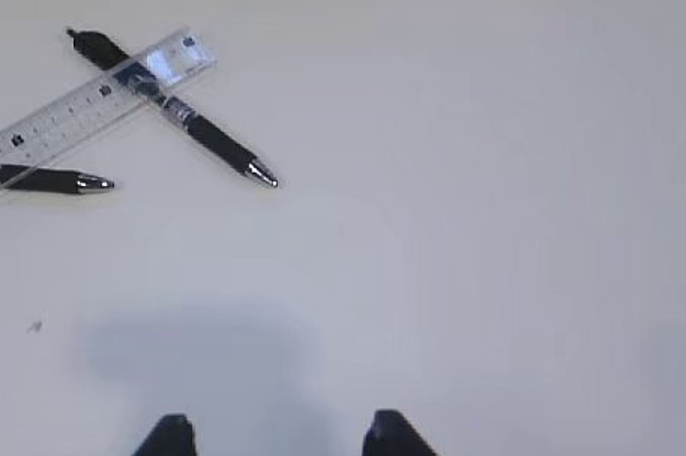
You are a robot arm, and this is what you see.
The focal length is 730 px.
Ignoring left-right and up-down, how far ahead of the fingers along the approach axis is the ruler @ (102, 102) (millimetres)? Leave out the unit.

274

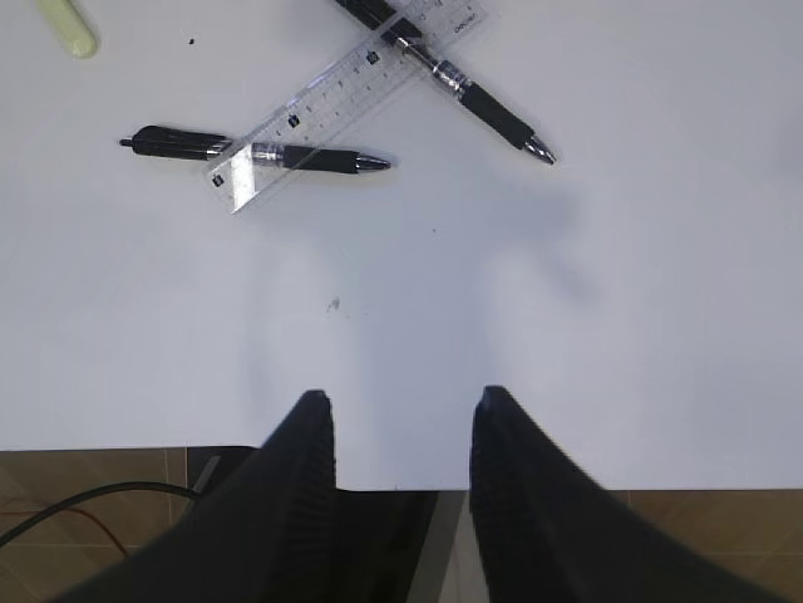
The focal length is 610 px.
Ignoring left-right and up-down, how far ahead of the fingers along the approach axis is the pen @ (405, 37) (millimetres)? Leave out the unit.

219

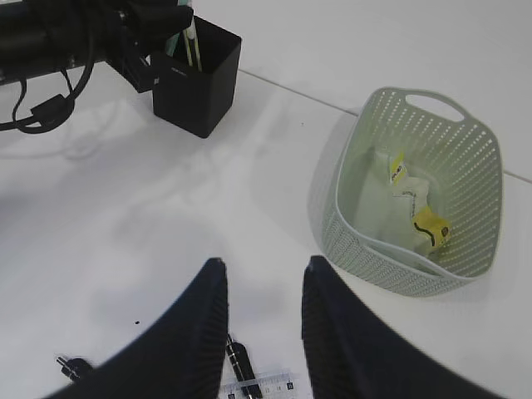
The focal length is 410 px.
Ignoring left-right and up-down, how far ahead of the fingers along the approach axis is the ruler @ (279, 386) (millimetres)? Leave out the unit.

146

